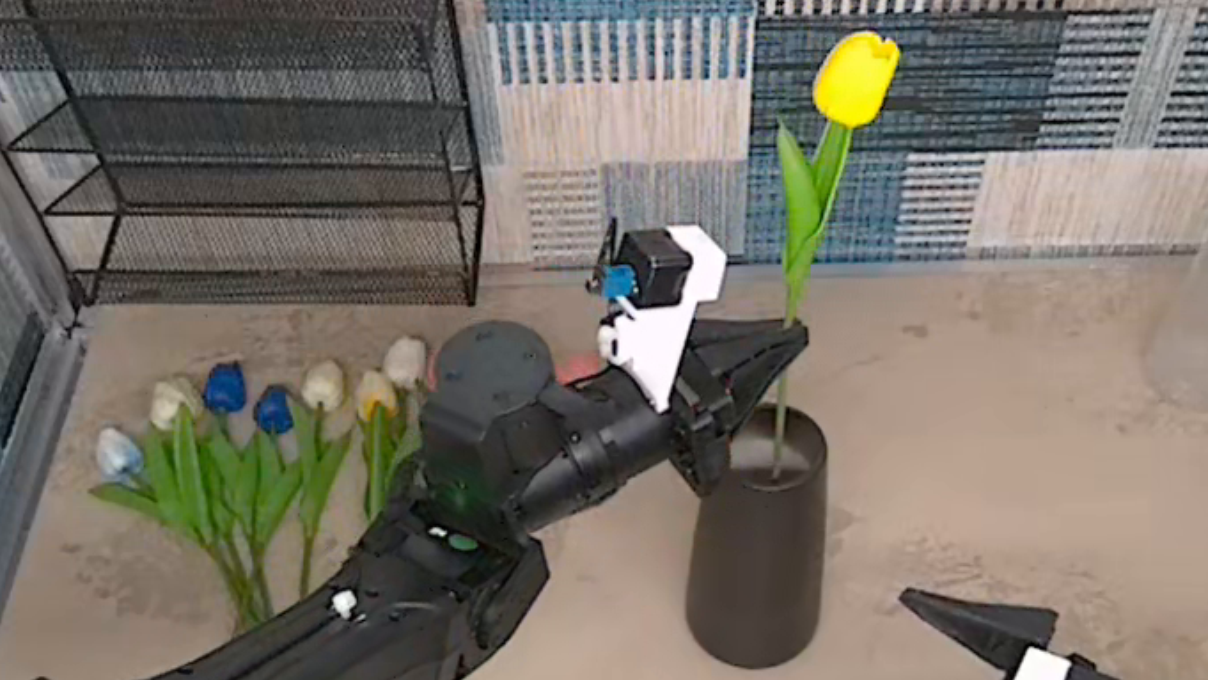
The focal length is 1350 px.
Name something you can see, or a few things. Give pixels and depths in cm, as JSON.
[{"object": "black wire mesh shelf", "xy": [201, 123], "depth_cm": 113.9}]
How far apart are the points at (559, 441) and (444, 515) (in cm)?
7.7
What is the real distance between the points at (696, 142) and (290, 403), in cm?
41.3
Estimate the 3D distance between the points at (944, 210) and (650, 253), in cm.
65.6
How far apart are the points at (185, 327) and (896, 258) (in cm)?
66.3
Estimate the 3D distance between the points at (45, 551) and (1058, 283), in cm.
89.9
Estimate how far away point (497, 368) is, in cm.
64.0
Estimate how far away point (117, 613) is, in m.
1.02
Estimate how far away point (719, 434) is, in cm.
70.7
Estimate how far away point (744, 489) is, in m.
0.83
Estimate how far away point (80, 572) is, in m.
1.04
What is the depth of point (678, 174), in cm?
120.5
